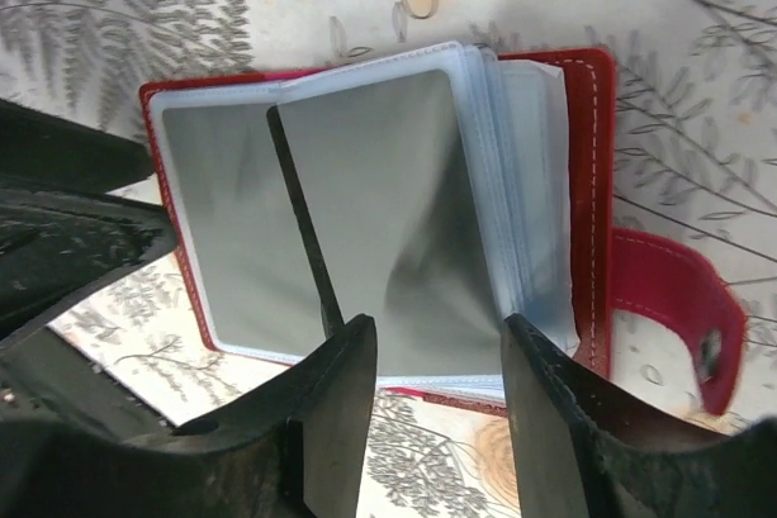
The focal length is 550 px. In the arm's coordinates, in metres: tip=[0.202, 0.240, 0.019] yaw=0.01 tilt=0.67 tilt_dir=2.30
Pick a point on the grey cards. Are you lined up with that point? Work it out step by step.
Grey cards: pixel (387, 213)
Going straight down, the gripper lands at: (449, 313)
Offset right in the picture ≈ -0.018 m
Offset up in the picture ≈ 0.028 m
Picture right, in the arm's axes = (cos(yaw), sin(yaw)) = (cos(0.01), sin(0.01)) = (1.000, 0.010)
Picture up, in the arm's axes = (-sin(yaw), cos(yaw)) = (-0.010, 1.000)
Move = offset right · picture right + offset up · picture up = -0.018 · (1.000, 0.010) + 0.028 · (-0.010, 1.000) = (-0.018, 0.028) m
Goal = tip + move = (0.202, 0.240) + (-0.018, 0.028) = (0.184, 0.268) m
Length of the move = √((-0.018)² + 0.028²) = 0.033 m
Lined up (within 0.02 m)? 0.033 ≥ 0.02, so no
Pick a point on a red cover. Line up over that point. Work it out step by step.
Red cover: pixel (588, 199)
Going straight down, the gripper lands at: (449, 313)
Offset right in the picture ≈ 0.033 m
Offset up in the picture ≈ 0.037 m
Picture right, in the arm's axes = (cos(yaw), sin(yaw)) = (cos(0.01), sin(0.01)) = (1.000, 0.010)
Picture up, in the arm's axes = (-sin(yaw), cos(yaw)) = (-0.010, 1.000)
Move = offset right · picture right + offset up · picture up = 0.033 · (1.000, 0.010) + 0.037 · (-0.010, 1.000) = (0.033, 0.037) m
Goal = tip + move = (0.202, 0.240) + (0.033, 0.037) = (0.235, 0.277) m
Length of the move = √(0.033² + 0.037²) = 0.050 m
Lined up already (within 0.02 m)? 0.050 ≥ 0.02, so no
